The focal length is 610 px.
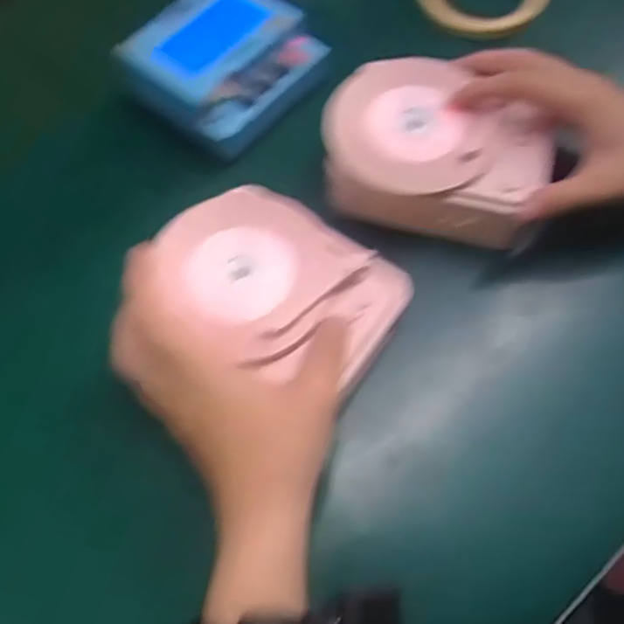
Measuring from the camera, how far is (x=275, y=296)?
1.062 feet

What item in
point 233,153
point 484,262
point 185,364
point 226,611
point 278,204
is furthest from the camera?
point 233,153

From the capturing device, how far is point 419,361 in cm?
41.2

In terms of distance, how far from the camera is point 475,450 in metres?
0.420

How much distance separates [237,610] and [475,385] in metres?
0.228

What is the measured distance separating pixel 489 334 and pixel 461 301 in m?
0.030

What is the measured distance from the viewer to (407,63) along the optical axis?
0.378 meters

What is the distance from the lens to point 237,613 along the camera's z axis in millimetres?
247

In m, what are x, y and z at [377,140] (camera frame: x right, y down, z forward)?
(0.039, -0.102, 0.360)

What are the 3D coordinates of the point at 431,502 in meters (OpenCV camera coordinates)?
(0.083, 0.132, 0.420)

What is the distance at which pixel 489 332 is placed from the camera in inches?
15.72

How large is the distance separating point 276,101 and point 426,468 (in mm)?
271

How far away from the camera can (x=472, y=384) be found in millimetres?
411

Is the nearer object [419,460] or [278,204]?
[278,204]

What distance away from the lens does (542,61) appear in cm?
35.0

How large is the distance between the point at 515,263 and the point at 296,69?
19.4 centimetres

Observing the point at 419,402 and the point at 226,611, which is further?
the point at 419,402

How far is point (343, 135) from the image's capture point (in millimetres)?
357

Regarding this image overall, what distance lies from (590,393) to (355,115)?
236 millimetres

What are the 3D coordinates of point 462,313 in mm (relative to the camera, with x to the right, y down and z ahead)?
(99, 1, 397)

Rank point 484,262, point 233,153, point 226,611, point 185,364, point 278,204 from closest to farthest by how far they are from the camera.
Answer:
point 226,611 → point 185,364 → point 278,204 → point 484,262 → point 233,153

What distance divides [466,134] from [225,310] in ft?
0.593
